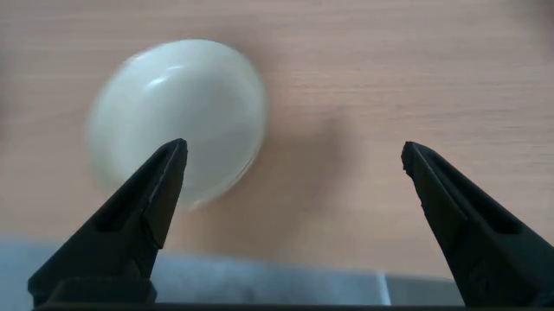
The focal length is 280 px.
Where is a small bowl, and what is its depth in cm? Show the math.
Pixel: (183, 92)
Edges: (95, 100), (262, 139)
Span in the image = √((262 − 95)² + (139 − 100)²) = 171 px
Real span ≈ 14.6 cm
Depth = focal length × real span ÷ span in the image = 280 × 14.6 ÷ 171 = 23.9 cm
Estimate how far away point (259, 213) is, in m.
0.201
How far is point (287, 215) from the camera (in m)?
0.198
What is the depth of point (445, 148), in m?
0.203
